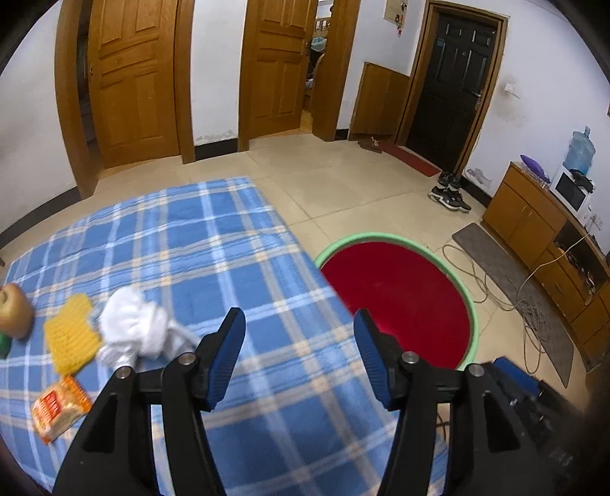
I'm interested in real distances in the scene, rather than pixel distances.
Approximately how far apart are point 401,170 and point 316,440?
2.146 metres

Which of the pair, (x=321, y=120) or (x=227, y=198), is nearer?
(x=227, y=198)

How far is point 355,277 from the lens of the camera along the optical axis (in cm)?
38.2

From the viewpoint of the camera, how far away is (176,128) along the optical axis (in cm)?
145.5

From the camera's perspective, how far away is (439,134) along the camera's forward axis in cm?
202.3

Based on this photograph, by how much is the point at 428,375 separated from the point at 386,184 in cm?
176.0

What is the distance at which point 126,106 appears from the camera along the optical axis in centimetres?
115.0

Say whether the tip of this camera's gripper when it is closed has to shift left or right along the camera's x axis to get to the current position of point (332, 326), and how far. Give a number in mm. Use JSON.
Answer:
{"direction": "right", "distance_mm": 29}

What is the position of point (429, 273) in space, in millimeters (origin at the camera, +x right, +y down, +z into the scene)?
(201, 33, 333)

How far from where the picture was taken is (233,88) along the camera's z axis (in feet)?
4.319

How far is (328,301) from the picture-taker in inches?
9.18

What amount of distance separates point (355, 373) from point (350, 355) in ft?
0.058

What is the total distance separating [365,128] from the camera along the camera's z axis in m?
2.199

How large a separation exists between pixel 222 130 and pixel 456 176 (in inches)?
88.73

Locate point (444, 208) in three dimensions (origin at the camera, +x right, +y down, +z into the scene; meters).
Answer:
(1.083, -0.330, 1.525)

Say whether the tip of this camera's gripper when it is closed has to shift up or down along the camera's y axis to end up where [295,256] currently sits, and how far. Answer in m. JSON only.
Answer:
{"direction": "up", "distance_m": 0.030}

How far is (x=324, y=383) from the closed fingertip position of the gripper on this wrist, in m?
0.089

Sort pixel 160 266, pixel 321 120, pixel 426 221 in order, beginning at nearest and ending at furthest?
pixel 160 266 → pixel 426 221 → pixel 321 120

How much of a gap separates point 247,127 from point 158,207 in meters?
1.620

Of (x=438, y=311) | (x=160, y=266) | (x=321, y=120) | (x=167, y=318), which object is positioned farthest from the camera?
(x=321, y=120)

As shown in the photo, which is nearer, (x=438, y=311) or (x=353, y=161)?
(x=438, y=311)

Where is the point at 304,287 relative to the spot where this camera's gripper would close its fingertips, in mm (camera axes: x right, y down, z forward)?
(3, 1, 113)

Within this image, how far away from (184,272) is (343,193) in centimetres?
132.8

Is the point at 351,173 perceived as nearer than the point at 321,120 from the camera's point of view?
Yes

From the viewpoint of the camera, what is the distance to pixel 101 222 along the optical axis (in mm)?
263

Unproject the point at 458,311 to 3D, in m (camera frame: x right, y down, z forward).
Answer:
(0.226, 0.086, 0.278)

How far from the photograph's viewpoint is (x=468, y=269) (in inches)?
43.07
